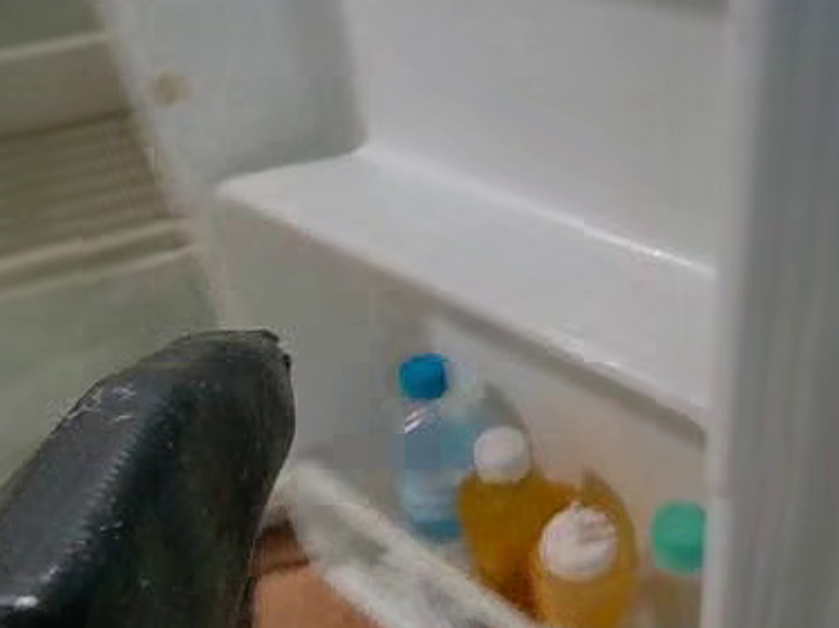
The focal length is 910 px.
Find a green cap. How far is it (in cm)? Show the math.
Position in the image: (679, 526)
Edges: (677, 501), (677, 573)
Span in the image = 573 - 501 = 72 px
True span ≈ 3.4 cm
Depth = focal length · true span / span in the image = 910 · 3.4 / 72 = 43.0 cm
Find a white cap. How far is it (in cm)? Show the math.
Position in the image: (580, 537)
Edges: (540, 541), (616, 541)
Span in the image = 616 - 540 = 76 px
True span ≈ 4.1 cm
Depth = focal length · true span / span in the image = 910 · 4.1 / 76 = 49.1 cm
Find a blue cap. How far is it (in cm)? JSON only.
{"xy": [419, 372], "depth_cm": 52.0}
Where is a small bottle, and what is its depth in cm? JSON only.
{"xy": [508, 499], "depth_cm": 49.9}
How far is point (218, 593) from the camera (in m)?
0.082
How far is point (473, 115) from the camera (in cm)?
41.0
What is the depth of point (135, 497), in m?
0.065
